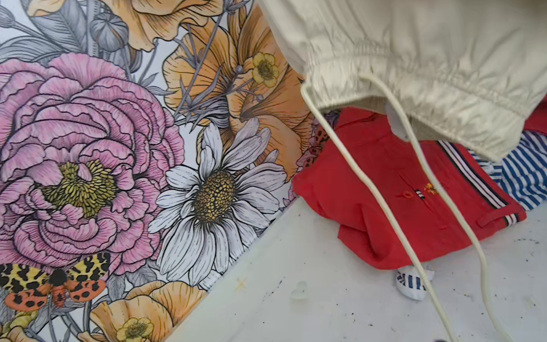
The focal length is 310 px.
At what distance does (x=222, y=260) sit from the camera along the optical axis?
0.661 metres

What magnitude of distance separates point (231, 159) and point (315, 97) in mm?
366

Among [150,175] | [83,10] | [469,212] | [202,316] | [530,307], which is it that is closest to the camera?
[530,307]

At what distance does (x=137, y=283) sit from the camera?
22.86 inches

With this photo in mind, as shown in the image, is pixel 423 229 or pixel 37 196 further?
pixel 37 196

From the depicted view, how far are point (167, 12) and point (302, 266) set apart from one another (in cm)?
45.8

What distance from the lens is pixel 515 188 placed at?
43.0cm

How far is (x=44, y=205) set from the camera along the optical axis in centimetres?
48.1

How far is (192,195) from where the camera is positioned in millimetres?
597

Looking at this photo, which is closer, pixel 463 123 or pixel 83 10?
pixel 463 123

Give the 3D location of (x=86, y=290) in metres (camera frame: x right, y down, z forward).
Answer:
(-0.328, 0.196, 0.538)

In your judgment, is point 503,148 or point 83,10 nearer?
point 503,148

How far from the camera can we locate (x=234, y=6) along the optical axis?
56.4cm

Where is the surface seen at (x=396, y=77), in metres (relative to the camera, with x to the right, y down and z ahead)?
(0.102, -0.072, 0.259)

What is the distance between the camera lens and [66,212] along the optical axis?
0.499m

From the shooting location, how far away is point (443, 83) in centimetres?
24.4

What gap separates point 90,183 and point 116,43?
0.211 m

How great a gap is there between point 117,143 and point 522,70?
52.5 centimetres

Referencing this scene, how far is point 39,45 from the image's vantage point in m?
0.440

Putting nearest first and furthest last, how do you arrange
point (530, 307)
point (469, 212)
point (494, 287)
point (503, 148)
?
1. point (503, 148)
2. point (530, 307)
3. point (494, 287)
4. point (469, 212)

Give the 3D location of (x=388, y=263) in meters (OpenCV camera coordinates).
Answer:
(0.148, 0.111, 0.392)

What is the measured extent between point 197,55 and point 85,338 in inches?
20.26

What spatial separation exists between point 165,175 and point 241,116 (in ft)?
0.580
